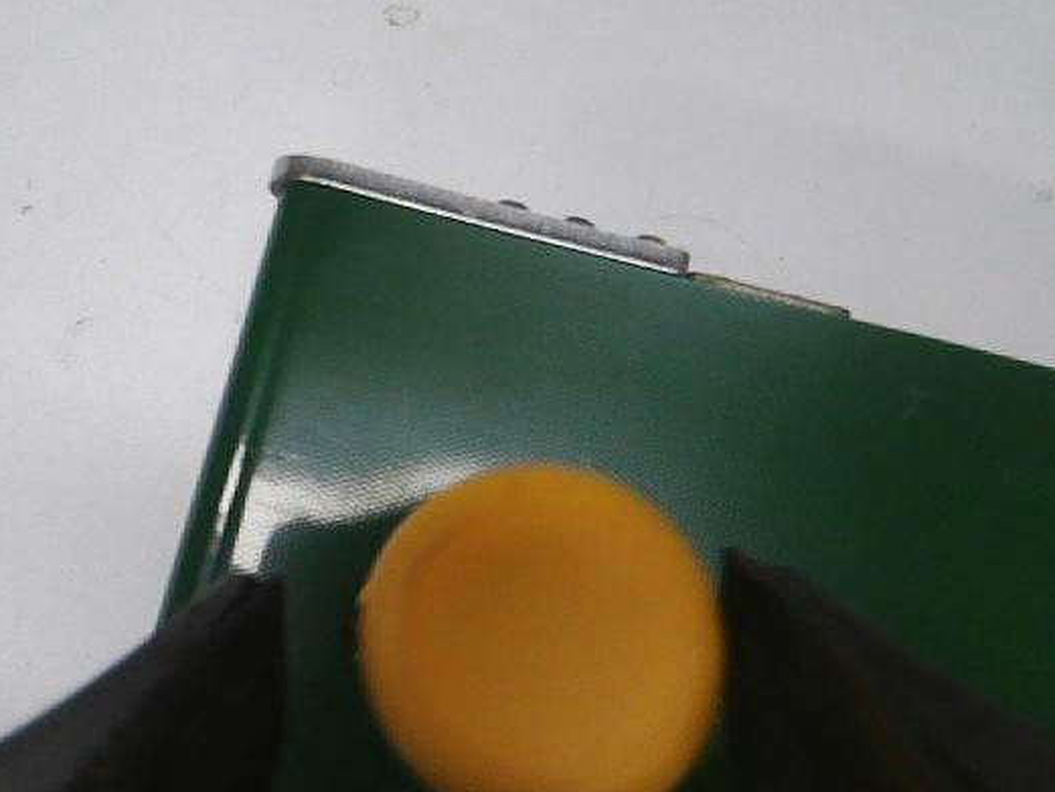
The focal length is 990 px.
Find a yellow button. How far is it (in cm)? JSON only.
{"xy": [541, 628], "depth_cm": 11.2}
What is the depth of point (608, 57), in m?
0.273
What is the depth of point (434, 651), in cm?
11.0
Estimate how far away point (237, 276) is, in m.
0.255
